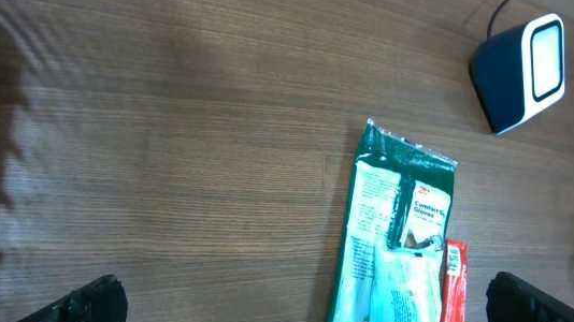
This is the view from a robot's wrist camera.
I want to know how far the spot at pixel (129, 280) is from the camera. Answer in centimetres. 27.3 cm
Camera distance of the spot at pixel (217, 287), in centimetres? 29.4 cm
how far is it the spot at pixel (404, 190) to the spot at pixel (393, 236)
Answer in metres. 0.050 m
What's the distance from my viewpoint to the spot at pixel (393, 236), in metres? 0.347 m
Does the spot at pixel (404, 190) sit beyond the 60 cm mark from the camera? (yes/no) no
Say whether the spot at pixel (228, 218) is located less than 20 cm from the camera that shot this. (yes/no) no
